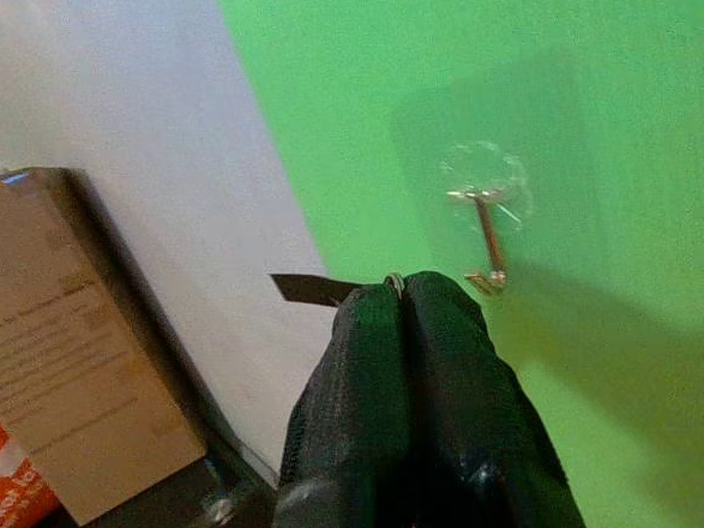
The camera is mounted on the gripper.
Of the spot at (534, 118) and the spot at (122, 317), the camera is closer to the spot at (534, 118).
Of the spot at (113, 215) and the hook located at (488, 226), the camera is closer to the hook located at (488, 226).
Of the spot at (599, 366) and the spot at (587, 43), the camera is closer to the spot at (587, 43).
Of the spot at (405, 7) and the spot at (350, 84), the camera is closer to the spot at (405, 7).
